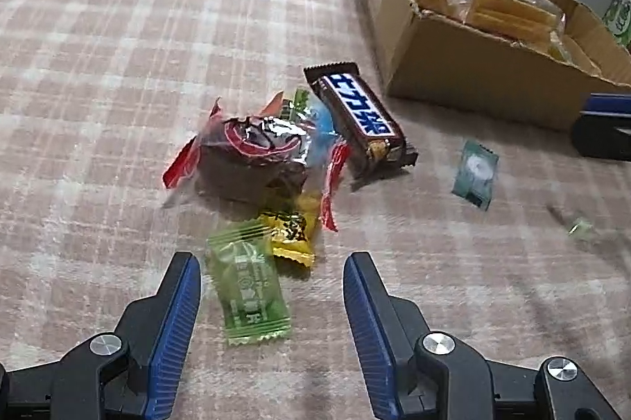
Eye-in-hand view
**The dark green sachet located at [475, 175] sits toward which compass direction, east or west, if this photo was taken with the camera level and looking south? Answer in JSON.**
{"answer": "west"}

**Would the dark green sachet located at [475, 175] have to shift right in the image to move horizontally toward the red-edged brownie pack located at [253, 154]? Answer in JSON.**
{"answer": "no"}

**With y measured upward from the image's bottom edge, is the y of the light green packet located at [249, 293] less than the y of the red-edged brownie pack located at [253, 154]? Answer in JSON.**
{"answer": "yes"}

